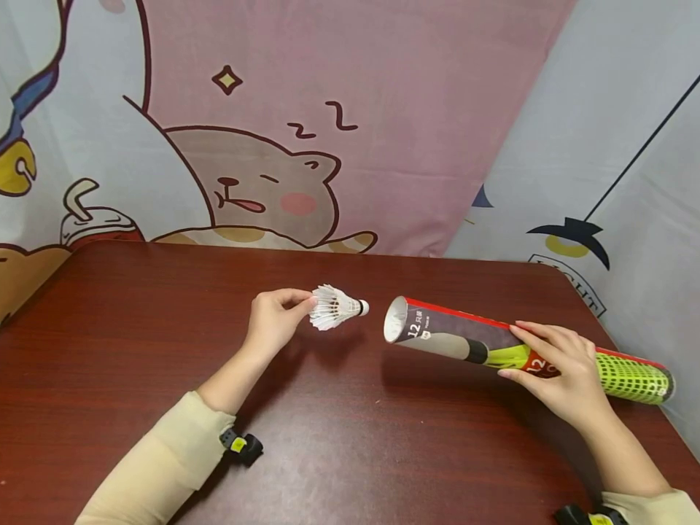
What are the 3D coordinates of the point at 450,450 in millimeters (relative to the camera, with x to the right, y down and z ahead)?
(126, 263, 440)

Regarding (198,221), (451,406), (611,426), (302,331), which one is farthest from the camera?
(198,221)

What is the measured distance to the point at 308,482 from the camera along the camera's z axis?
39.4 cm

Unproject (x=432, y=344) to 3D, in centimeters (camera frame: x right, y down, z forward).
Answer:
(9.7, 10.8, 41.0)

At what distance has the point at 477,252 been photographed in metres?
0.74

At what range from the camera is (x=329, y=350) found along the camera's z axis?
0.54 meters

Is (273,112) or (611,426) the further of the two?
(273,112)

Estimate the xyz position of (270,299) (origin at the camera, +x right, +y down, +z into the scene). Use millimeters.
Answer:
(-102, 53, 436)

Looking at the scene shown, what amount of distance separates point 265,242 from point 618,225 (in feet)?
2.12

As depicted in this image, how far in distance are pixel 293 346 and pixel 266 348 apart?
13.4 centimetres

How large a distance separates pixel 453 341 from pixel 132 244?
66.1 cm

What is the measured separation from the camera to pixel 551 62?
0.46m

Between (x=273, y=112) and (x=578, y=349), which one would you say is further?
(x=273, y=112)

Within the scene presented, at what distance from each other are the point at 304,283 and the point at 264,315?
0.23 meters

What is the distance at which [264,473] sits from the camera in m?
0.40

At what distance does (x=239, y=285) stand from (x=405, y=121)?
1.358 feet

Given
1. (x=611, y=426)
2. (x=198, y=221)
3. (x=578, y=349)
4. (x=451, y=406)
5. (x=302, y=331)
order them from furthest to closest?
(x=198, y=221) > (x=302, y=331) > (x=451, y=406) > (x=578, y=349) > (x=611, y=426)

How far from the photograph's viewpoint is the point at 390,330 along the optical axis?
0.45 metres

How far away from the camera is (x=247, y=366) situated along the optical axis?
0.39 metres

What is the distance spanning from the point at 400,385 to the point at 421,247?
0.33 m

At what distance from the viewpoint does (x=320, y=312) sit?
484 millimetres

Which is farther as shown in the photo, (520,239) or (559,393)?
(520,239)

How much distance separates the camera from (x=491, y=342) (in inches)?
16.75
